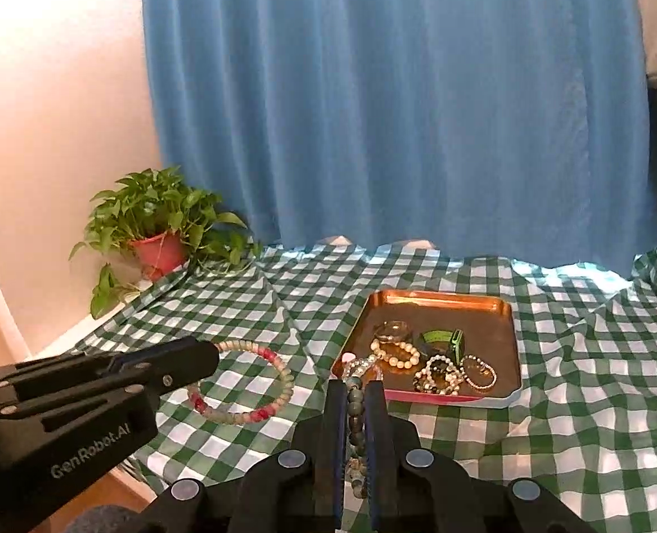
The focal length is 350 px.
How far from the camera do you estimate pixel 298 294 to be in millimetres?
687

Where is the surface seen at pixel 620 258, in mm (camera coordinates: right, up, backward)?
(581, 33, -514)

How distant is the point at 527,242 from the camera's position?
2.021 ft

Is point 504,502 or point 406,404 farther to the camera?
point 406,404

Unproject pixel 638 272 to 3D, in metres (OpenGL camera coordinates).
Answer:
(0.695, 0.008, -0.549)

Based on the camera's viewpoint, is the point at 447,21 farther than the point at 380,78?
No

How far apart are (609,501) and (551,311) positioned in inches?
14.26

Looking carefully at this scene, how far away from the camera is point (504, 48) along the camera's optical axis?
1.582 ft

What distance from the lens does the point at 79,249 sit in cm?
72.8

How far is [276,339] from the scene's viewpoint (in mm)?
552

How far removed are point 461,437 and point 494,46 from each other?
2.103 feet

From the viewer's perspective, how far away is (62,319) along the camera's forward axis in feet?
2.252

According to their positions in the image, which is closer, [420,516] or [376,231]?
[420,516]

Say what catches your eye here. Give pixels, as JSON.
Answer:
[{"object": "grey bracelet", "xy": [356, 442]}]

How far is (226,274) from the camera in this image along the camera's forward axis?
2.775ft

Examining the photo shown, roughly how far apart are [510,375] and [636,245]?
421 mm

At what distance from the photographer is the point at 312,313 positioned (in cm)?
60.4

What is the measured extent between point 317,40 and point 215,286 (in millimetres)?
620
